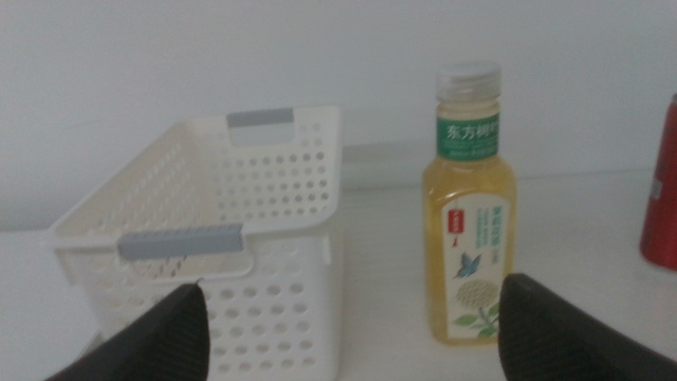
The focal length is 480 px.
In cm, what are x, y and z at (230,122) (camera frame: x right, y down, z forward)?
(-12.0, -7.4, 50.4)

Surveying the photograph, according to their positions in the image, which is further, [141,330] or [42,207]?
[42,207]

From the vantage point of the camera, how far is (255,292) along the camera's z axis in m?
0.302

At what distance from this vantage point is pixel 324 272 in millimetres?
296

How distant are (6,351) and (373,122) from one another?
445 millimetres

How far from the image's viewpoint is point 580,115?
59.0 cm

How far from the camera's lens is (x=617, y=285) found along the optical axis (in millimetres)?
411

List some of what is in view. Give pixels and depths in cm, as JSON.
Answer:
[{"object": "dustbin", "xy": [212, 249], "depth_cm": 27.2}, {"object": "tea bottle", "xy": [469, 212], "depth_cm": 30.8}]

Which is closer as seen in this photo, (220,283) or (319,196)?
(220,283)

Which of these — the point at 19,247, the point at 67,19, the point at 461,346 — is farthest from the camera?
the point at 19,247

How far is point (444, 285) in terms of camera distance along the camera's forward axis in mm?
335

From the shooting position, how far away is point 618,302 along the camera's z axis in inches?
15.48

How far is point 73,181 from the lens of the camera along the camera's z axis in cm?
65.2

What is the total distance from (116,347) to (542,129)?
0.600 metres

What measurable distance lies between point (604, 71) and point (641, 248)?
241 millimetres

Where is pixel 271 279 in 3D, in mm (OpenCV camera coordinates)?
(-45, 54, 296)

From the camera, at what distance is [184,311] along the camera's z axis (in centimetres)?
10.1

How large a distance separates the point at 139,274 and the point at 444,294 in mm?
202
